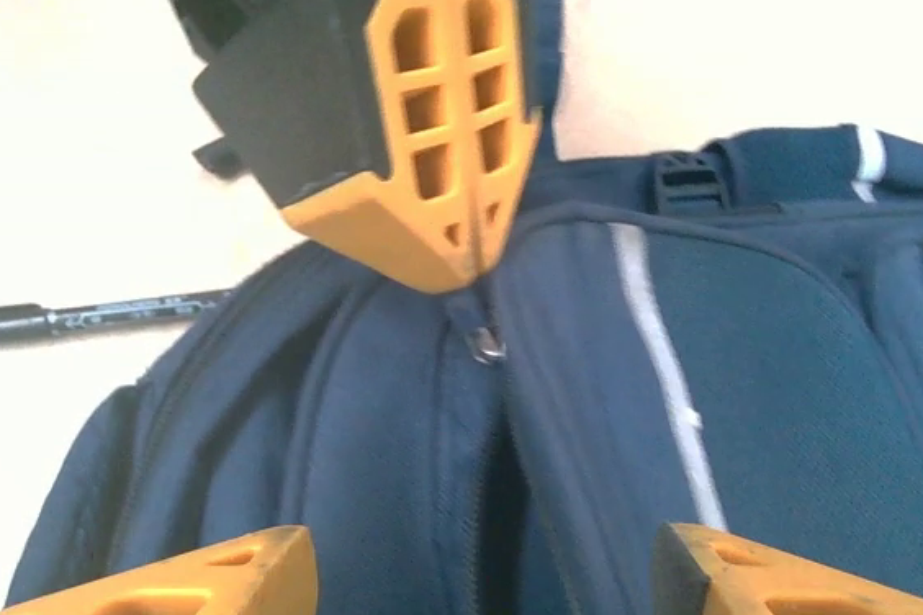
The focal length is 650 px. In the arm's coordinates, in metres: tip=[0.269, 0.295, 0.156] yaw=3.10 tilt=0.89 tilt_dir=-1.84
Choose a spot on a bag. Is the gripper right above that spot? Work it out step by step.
Bag: pixel (414, 440)
Going straight down, the gripper lands at: (423, 567)
Error right in the picture ≈ -0.003 m
Error up in the picture ≈ 0.029 m
Picture right, in the arm's axes = (cos(yaw), sin(yaw)) = (cos(3.10), sin(3.10)) = (-0.999, 0.042)
Picture up, in the arm's axes = (-sin(yaw), cos(yaw)) = (-0.042, -0.999)
Move = error right × picture right + error up × picture up = -0.003 × (-0.999, 0.042) + 0.029 × (-0.042, -0.999) = (0.002, -0.029) m
New position = tip + move = (0.269, 0.295) + (0.002, -0.029) = (0.271, 0.266) m
Distance to move = √(0.002² + (-0.029)²) = 0.029 m
Lined up (within 0.02 m)? 0.029 ≥ 0.02, so no
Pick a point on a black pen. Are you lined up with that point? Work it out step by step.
Black pen: pixel (4, 323)
Going straight down, the gripper lands at: (423, 567)
Error right in the picture ≈ -0.134 m
Error up in the picture ≈ 0.079 m
Picture right, in the arm's axes = (cos(yaw), sin(yaw)) = (cos(3.10), sin(3.10)) = (-0.999, 0.042)
Picture up, in the arm's axes = (-sin(yaw), cos(yaw)) = (-0.042, -0.999)
Move = error right × picture right + error up × picture up = -0.134 × (-0.999, 0.042) + 0.079 × (-0.042, -0.999) = (0.131, -0.085) m
New position = tip + move = (0.269, 0.295) + (0.131, -0.085) = (0.400, 0.210) m
Distance to move = √(0.131² + (-0.085)²) = 0.156 m
Lined up (within 0.02 m)? 0.156 ≥ 0.02, so no
